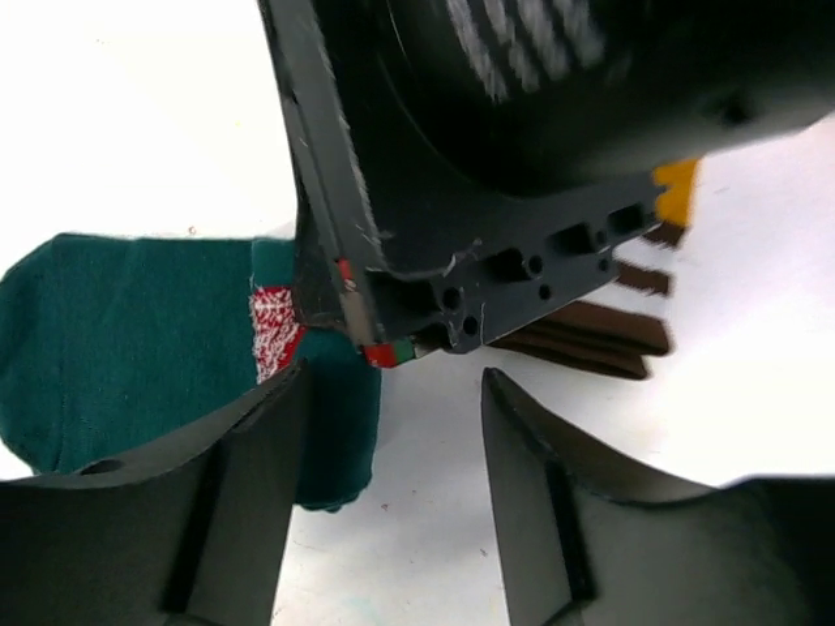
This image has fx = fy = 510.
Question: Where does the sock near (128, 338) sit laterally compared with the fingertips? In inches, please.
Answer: From here, 3.7 in left.

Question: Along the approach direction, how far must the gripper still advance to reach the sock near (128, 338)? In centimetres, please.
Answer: Around 2.3 cm forward.

